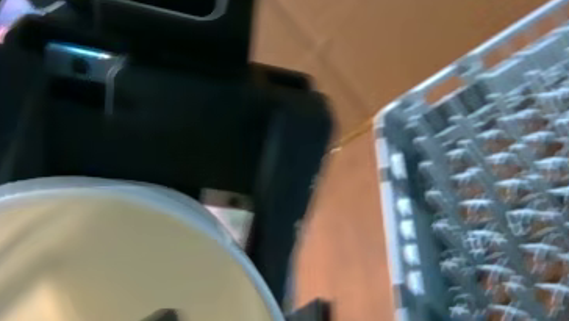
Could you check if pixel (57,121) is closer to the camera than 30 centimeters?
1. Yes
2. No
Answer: 1
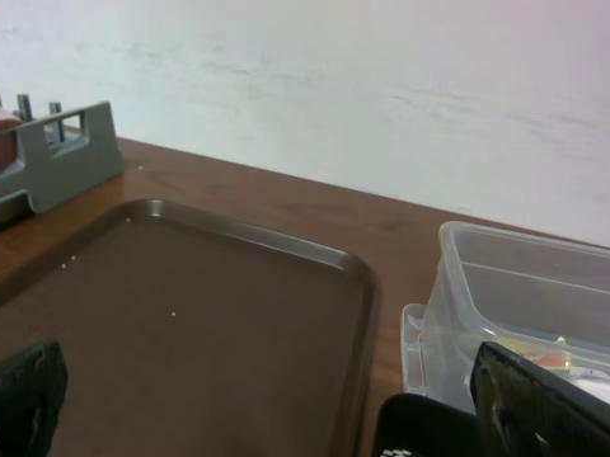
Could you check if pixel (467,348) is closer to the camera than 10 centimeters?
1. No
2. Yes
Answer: 1
